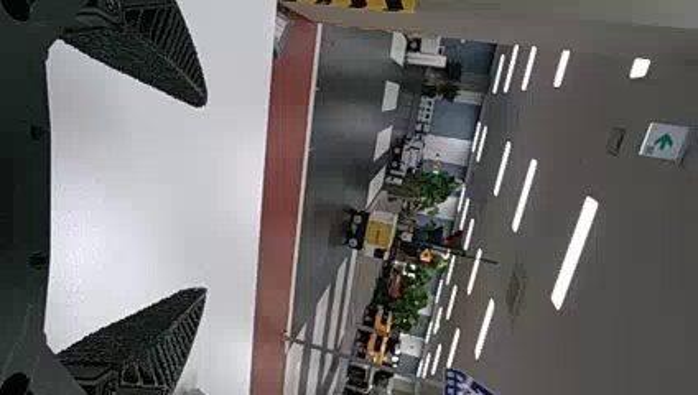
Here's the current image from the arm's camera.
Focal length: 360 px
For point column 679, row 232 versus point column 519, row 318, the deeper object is point column 519, row 318.
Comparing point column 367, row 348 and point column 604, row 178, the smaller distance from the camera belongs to point column 604, row 178.
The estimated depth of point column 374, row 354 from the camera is 8.28 m.
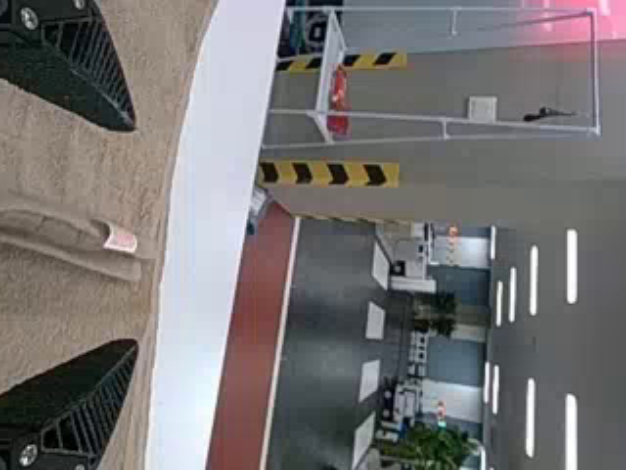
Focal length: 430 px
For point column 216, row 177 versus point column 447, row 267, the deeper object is point column 447, row 267.
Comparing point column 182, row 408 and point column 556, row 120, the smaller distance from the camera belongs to point column 182, row 408.
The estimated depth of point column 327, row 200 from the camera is 2.51 m.
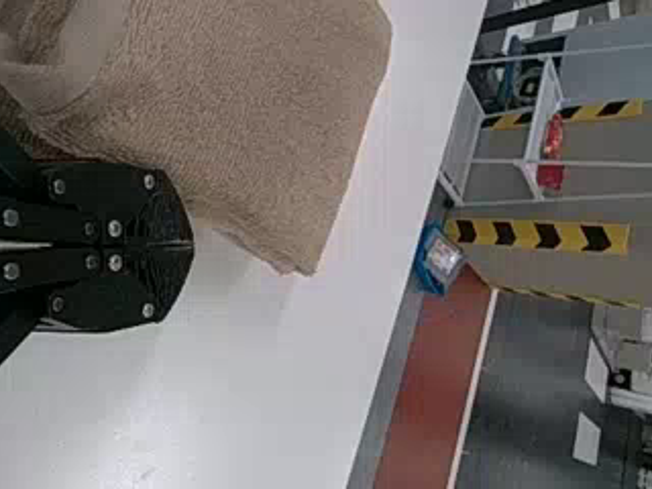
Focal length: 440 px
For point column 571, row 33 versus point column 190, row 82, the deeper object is point column 571, row 33.
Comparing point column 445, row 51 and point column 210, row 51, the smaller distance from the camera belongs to point column 210, row 51.
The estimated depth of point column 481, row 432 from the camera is 2.89 m.
